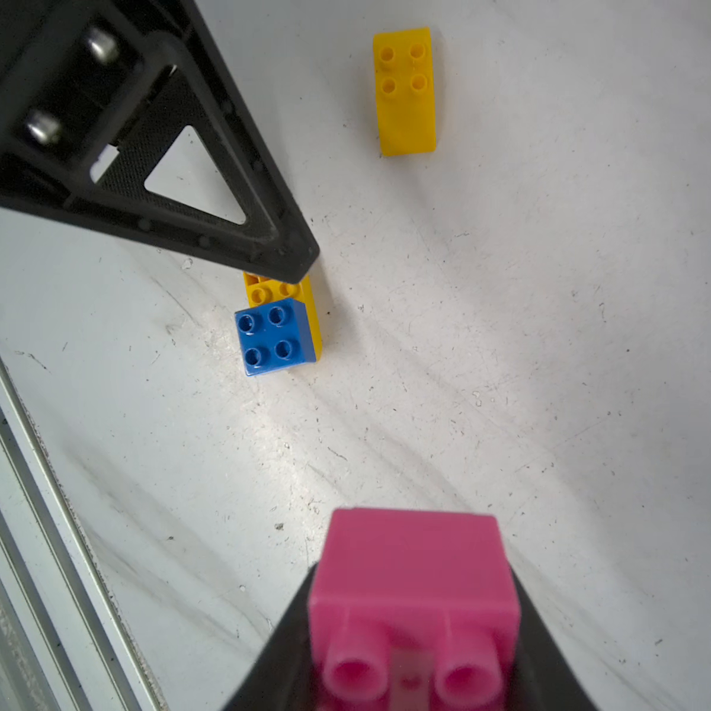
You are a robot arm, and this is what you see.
- If a box is put right beside the pink brick at (413, 596) on its left-hand side in the picture, is it horizontally closer to the small blue square brick at (275, 336) than the pink brick at (413, 596) is?
= yes
- If the camera's far clipping plane were pulled steadily inward, which of the pink brick at (413, 596) or the small blue square brick at (275, 336) would get clipped first?
= the small blue square brick
- If every pixel's x is replaced by image width minus x, does the small blue square brick at (275, 336) then sit to the right or left of the yellow brick at (401, 50)?
= right
- If the image were displayed upside down on a monitor, which of the pink brick at (413, 596) or the yellow brick at (401, 50) would a viewer see further up the screen?
= the pink brick
- If the only one of the yellow brick at (401, 50) and the pink brick at (413, 596) left unmoved is the one nearest the lens, is the pink brick at (413, 596) left unmoved?
= yes
